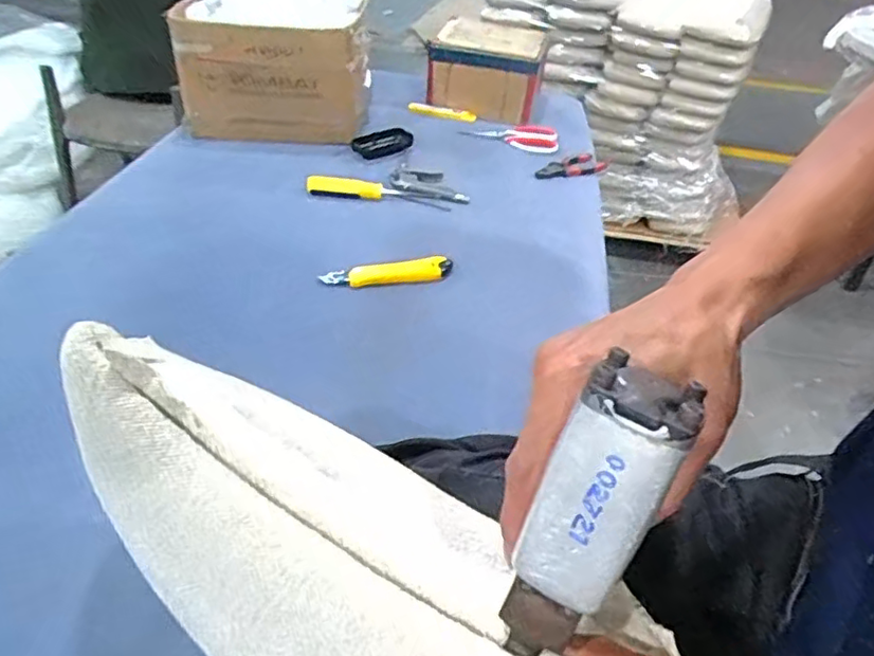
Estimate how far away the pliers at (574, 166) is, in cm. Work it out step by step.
Opposite edges: (534, 175), (607, 165)
Real size across the line of sight ≈ 12.9 cm
Size in pixels = √((607 - 534)² + (175 - 165)²) = 74 px
Focal length ≈ 660 px
Distance = focal length × real size / size in pixels = 660 × 12.9 / 74 = 115.1 cm
